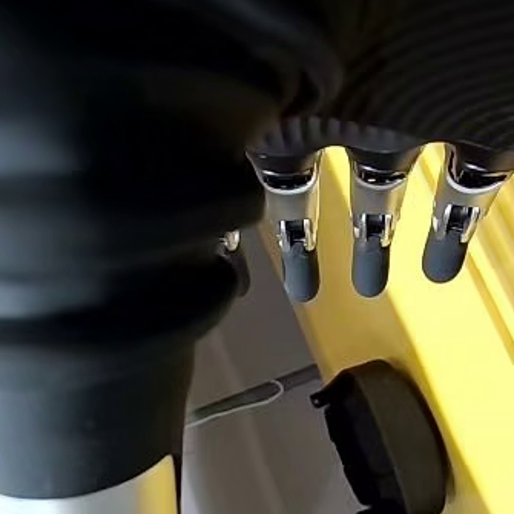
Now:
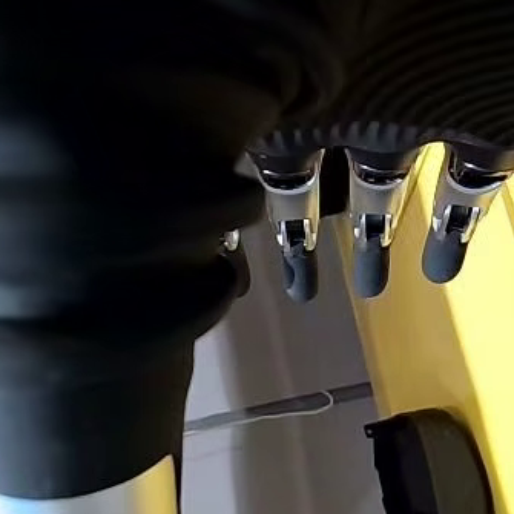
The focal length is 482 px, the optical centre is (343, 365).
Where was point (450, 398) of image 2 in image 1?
[389, 350]
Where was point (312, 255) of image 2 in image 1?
on the gripper
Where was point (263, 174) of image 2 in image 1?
on the gripper
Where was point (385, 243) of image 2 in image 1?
on the gripper
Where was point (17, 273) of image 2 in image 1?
on the gripper
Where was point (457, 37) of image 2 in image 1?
on the gripper
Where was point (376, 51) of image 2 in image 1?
on the gripper
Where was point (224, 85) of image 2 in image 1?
on the gripper
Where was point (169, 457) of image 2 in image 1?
on the gripper
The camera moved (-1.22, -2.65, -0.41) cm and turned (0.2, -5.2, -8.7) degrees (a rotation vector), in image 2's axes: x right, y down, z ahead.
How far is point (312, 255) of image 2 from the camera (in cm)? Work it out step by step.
In image 1: it moves with the camera, so can't triangulate
Depth: about 17.7 cm
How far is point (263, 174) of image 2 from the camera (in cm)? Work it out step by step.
In image 1: it moves with the camera, so can't triangulate
Depth: about 13.9 cm
